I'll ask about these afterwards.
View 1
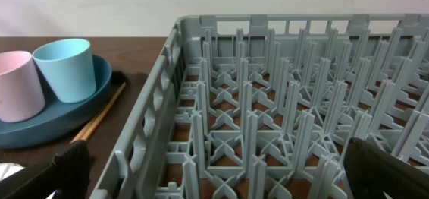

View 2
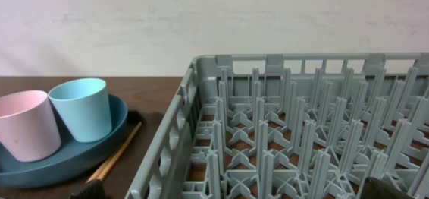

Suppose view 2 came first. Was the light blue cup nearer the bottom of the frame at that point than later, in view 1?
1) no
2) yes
2
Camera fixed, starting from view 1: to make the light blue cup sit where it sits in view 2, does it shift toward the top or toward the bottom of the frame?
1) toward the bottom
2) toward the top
1
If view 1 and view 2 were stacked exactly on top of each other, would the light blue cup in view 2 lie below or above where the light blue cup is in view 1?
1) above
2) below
2
